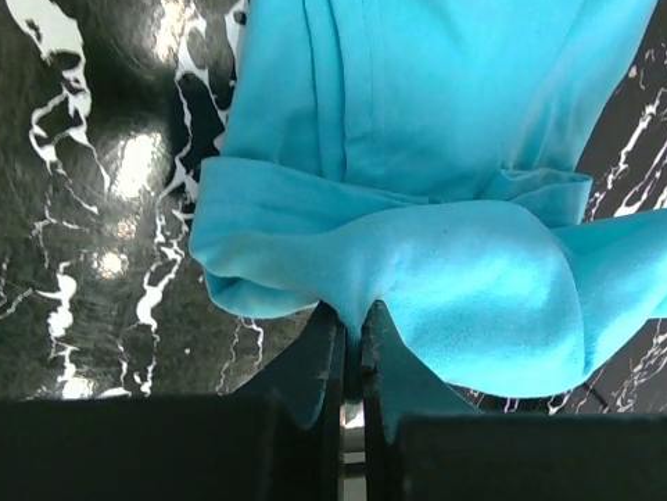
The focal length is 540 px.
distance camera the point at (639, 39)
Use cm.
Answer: roughly 27.1cm
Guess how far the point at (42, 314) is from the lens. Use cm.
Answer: roughly 21.9cm
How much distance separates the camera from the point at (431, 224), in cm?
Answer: roughly 16.8cm
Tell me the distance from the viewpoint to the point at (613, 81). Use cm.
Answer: roughly 27.5cm
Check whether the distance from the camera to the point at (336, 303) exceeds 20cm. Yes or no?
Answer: no
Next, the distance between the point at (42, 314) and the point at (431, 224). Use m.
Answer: roughly 0.158m
